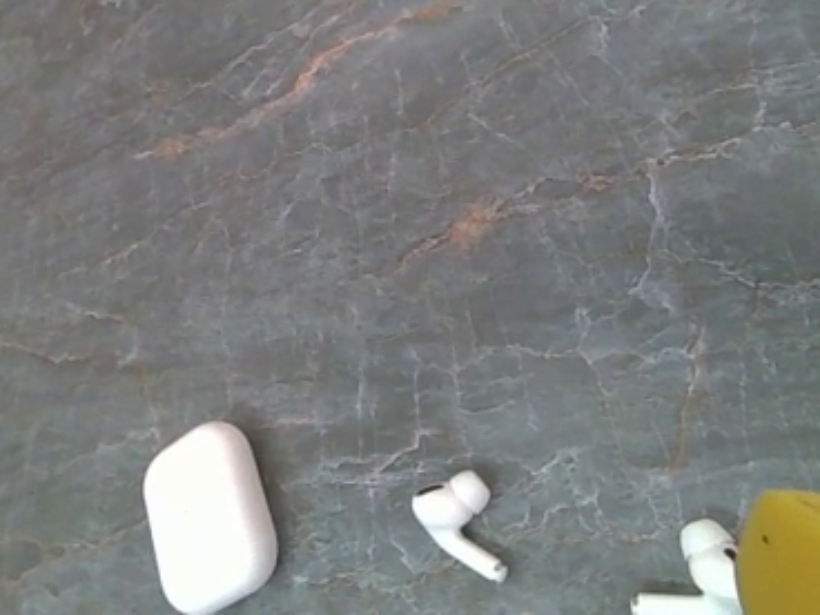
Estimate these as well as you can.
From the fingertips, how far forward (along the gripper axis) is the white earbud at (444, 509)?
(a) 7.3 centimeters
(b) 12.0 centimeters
b
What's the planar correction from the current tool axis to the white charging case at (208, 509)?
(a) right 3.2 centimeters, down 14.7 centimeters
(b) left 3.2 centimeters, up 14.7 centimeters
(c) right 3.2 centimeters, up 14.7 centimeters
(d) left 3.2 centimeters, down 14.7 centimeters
d
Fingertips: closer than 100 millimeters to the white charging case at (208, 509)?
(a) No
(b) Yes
a
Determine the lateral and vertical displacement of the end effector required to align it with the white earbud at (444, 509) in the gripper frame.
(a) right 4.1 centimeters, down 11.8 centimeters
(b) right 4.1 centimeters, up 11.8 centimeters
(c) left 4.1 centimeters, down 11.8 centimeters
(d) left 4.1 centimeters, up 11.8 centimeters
a
